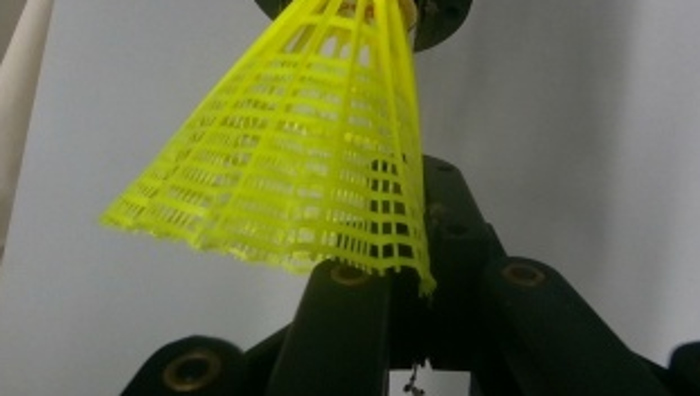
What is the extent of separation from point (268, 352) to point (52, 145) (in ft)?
0.556

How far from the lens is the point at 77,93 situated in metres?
0.193

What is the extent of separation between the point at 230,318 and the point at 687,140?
0.638 feet

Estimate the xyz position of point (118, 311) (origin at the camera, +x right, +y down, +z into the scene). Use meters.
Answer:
(-0.090, 0.044, 0.192)

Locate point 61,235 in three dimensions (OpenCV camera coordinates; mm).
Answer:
(-113, 14, 193)

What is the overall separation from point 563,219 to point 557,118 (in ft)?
0.132

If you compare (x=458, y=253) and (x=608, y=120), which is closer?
(x=458, y=253)

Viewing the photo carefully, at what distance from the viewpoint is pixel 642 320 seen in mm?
192

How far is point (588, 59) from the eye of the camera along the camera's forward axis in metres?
0.191

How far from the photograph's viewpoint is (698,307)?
19.2 cm

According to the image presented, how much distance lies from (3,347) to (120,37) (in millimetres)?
129

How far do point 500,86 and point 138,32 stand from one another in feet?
0.480

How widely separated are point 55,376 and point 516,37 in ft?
0.736

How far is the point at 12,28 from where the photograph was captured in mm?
205

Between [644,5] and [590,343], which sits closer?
[590,343]

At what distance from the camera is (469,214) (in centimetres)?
8.5

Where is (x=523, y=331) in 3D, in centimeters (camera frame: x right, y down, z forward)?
(2.1, 1.7, 6.1)

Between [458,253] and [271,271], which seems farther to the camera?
[271,271]

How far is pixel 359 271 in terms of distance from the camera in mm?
77

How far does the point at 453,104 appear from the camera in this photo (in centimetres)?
19.2

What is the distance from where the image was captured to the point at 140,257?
0.192 m
